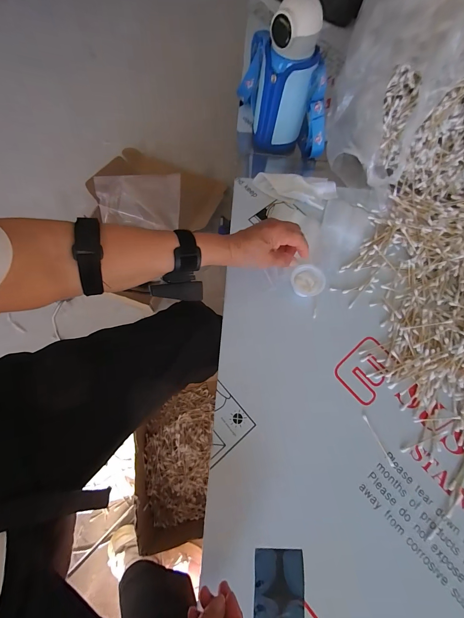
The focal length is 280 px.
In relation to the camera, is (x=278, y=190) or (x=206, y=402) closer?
(x=278, y=190)

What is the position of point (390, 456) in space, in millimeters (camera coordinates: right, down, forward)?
(220, 205, 393)

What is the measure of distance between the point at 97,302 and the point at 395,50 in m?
0.936

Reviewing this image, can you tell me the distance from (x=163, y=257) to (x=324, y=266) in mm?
281

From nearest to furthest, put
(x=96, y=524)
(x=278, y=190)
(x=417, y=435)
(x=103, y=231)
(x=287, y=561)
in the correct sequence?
(x=103, y=231) → (x=287, y=561) → (x=417, y=435) → (x=278, y=190) → (x=96, y=524)

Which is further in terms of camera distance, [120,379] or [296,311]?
[296,311]

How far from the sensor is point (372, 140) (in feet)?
1.448

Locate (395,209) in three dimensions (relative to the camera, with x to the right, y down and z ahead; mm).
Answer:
(299, -182, 518)

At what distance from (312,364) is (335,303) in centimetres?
10.9

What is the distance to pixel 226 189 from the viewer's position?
3.295ft

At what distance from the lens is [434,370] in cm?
41.9

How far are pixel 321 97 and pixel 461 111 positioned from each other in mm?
218

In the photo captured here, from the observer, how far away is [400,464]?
0.390 m

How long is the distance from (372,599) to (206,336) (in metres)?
0.384

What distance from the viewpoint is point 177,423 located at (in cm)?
74.8

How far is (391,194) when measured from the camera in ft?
1.706

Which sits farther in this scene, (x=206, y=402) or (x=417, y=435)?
(x=206, y=402)

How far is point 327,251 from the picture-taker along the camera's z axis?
491mm

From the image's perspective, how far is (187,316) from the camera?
1.474 ft

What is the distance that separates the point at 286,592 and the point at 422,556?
178mm

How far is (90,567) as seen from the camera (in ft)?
2.293

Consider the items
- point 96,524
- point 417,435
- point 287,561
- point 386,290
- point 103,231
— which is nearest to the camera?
point 103,231

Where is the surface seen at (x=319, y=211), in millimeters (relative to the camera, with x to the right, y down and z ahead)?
(161, -179, 519)
